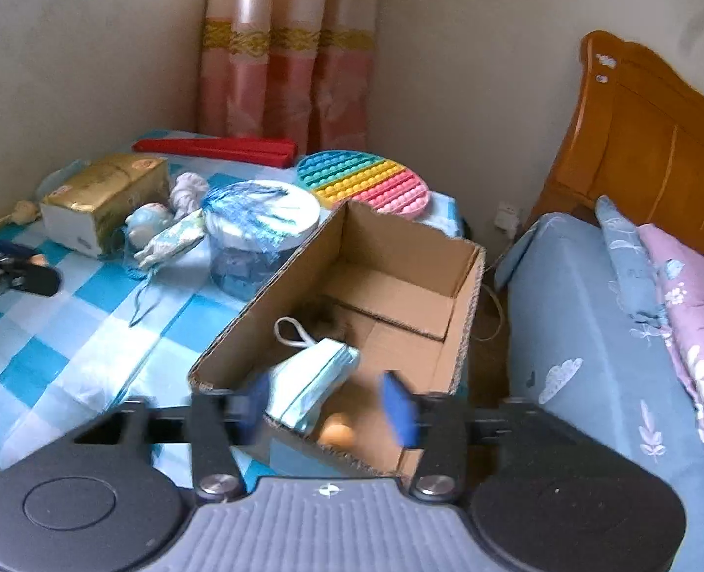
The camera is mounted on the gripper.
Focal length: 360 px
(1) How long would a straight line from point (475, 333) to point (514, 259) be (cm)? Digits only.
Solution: 27.0
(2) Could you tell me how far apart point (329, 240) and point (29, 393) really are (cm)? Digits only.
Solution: 29.2
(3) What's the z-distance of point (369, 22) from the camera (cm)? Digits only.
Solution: 86.3
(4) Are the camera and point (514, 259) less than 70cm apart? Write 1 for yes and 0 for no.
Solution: 0
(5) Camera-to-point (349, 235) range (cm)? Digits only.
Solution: 35.6
